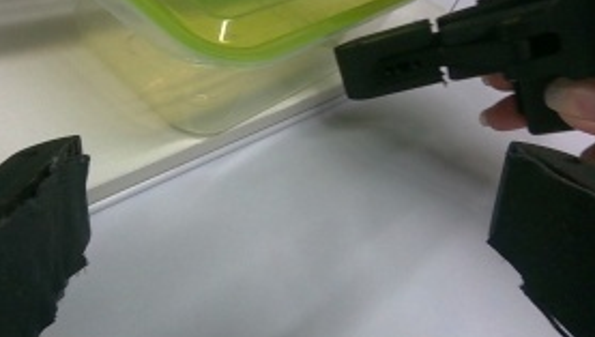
Measured in 3D, the distance from point (469, 183) to point (207, 189) is fourteen centimetres.
The range from the camera to point (469, 183) is twenty-four centimetres.
From the camera's viewpoint, the closer of point (426, 37) and point (185, 284) is point (185, 284).
The vector from point (426, 37) to point (508, 323) has a length of twelve centimetres.
The distance from point (383, 149) to point (185, 284) is thirteen centimetres.
Looking through the camera, point (383, 149) is about twenty-four centimetres away.
The distance between the camera and point (508, 323) comes out to nineteen centimetres.
From the lens, point (207, 189) is about eighteen centimetres away.
